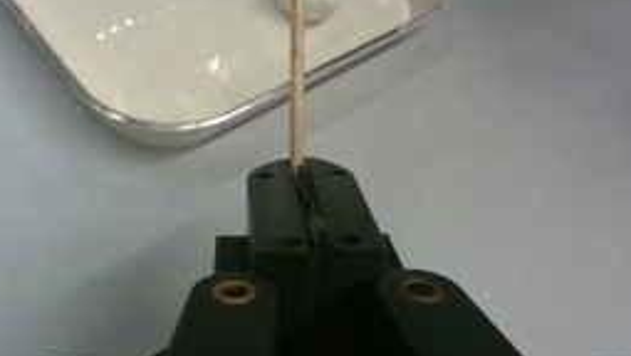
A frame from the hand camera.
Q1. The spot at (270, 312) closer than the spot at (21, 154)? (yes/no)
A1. Yes.

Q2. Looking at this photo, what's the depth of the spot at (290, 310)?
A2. 7.6 cm.

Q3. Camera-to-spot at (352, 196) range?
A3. 9.0 cm.

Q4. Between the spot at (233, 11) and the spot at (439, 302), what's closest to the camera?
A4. The spot at (439, 302).

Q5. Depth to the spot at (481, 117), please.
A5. 20.1 cm.

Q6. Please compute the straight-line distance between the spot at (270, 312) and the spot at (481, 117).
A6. 15.4 cm.

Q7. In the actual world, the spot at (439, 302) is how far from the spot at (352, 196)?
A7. 2.5 cm.

